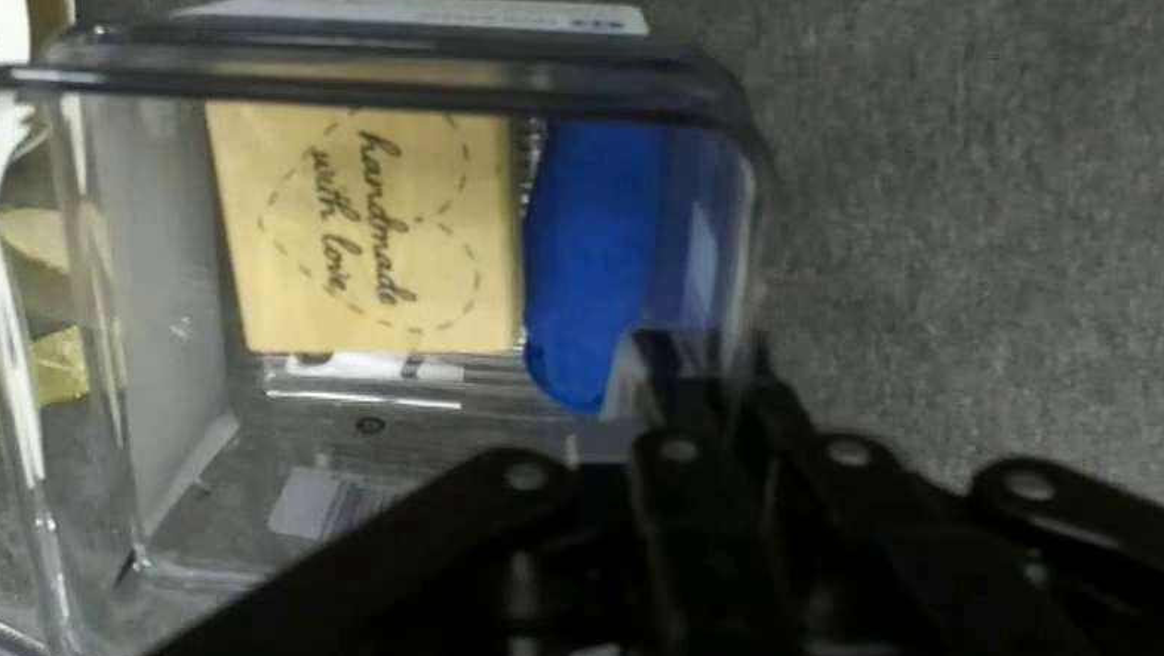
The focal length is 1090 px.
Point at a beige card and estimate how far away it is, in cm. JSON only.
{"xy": [371, 221], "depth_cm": 18.1}
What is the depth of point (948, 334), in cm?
24.7
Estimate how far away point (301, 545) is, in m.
0.210
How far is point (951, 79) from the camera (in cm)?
22.2
